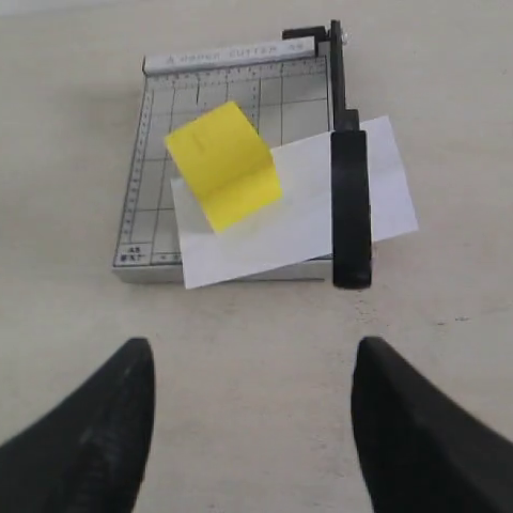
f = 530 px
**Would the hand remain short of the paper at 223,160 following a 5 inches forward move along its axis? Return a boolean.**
True

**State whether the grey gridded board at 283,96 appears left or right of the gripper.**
Pretty sure it's right.

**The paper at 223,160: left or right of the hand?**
Easy: left.

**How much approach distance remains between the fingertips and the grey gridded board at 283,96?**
374 millimeters.

